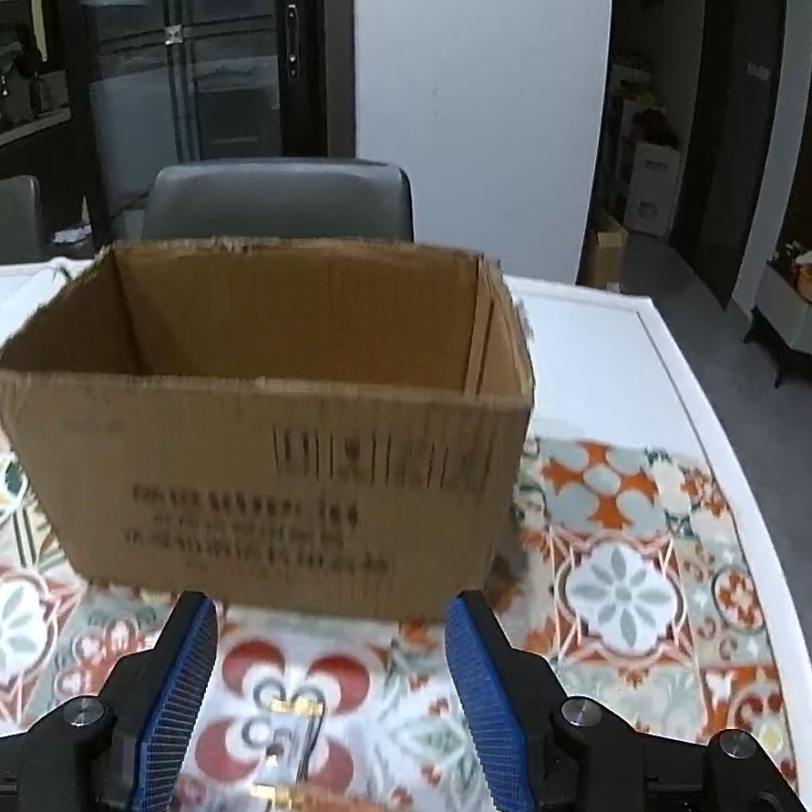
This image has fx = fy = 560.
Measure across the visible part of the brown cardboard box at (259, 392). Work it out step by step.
True size ≈ 20.3 cm
Edge pixels: (240, 602), (273, 241)
Size in pixels = √((273 - 240)² + (602 - 241)²) = 363 px
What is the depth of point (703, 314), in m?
2.145
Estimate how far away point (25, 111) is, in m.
2.392
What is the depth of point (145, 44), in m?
1.192
